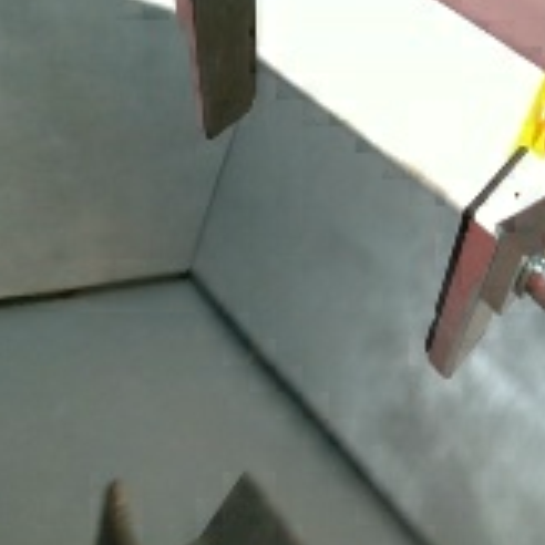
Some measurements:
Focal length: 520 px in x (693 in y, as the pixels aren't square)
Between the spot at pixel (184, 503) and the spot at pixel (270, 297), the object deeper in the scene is the spot at pixel (270, 297).
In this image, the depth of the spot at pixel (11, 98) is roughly 41 cm.
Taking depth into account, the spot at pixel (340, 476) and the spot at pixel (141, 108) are 31 cm apart.
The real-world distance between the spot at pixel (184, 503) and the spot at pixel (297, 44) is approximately 53 cm.
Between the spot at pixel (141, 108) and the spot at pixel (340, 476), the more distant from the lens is the spot at pixel (141, 108).
